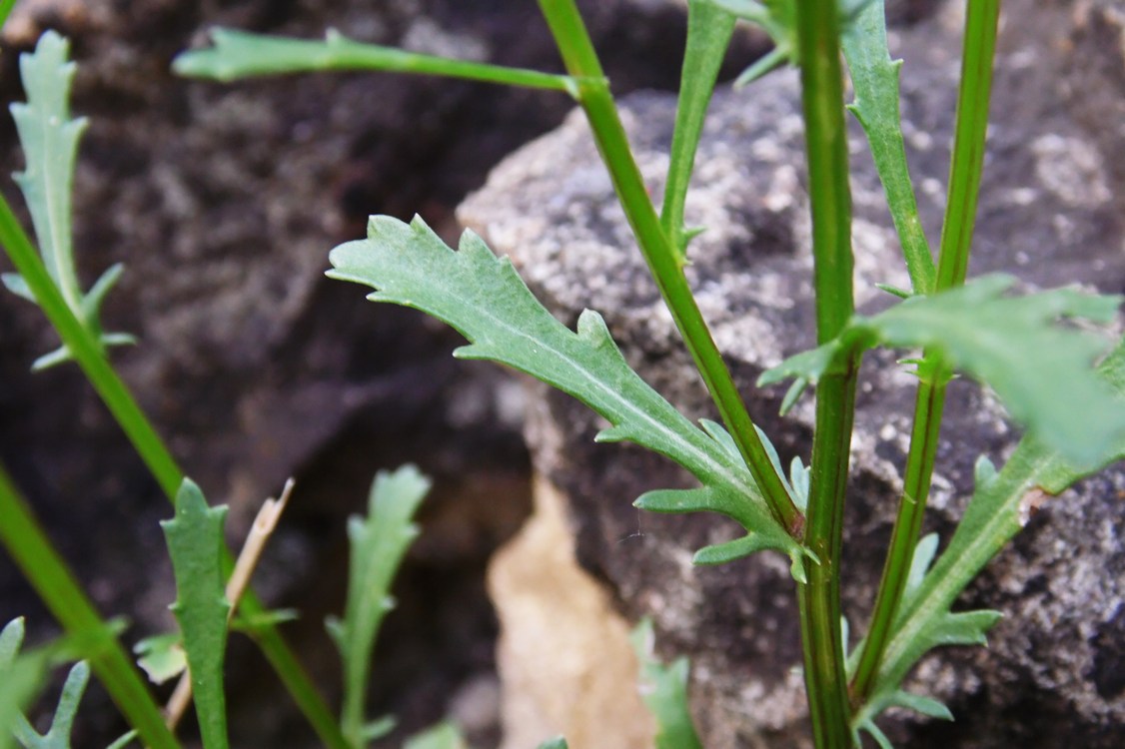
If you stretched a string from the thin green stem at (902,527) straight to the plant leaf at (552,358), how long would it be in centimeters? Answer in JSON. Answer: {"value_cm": 3.9}
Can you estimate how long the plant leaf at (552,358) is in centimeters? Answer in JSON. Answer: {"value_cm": 5.1}
